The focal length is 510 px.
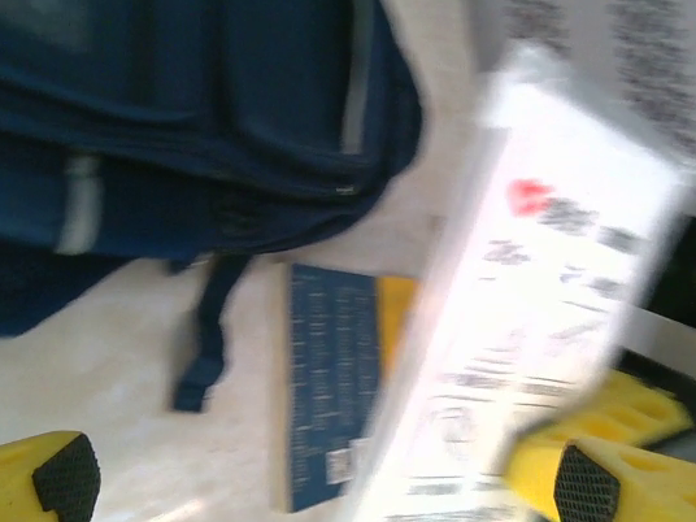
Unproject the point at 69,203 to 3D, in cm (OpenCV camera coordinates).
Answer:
(-13.0, -2.7, 23.2)

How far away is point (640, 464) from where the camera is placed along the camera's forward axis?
81mm

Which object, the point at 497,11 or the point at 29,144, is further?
the point at 497,11

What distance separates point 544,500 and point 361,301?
322 mm

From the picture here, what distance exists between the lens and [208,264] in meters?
0.352

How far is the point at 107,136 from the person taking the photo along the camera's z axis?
0.246m

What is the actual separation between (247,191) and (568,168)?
230mm

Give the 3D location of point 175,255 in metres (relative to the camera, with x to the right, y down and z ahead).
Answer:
(-0.098, -0.003, 0.285)

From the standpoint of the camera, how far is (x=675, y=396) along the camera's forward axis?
0.174 metres

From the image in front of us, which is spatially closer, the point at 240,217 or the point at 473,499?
the point at 473,499

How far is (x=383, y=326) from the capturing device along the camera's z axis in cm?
48.2

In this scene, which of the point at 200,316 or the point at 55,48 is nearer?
the point at 55,48

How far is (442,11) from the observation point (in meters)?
0.705

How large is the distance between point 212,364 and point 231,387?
34 mm

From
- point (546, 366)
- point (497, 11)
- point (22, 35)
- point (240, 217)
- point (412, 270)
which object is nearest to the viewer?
point (546, 366)

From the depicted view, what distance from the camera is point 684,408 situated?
0.549 ft

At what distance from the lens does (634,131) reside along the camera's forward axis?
5.45 inches

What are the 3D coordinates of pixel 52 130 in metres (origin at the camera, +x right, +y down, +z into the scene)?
(-0.136, -0.060, 0.228)

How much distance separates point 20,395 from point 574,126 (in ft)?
0.900

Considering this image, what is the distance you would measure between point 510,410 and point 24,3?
0.256 metres

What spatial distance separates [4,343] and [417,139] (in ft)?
1.213

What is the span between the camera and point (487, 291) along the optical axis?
12.8 cm

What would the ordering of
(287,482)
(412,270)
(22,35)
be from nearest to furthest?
(22,35) → (287,482) → (412,270)
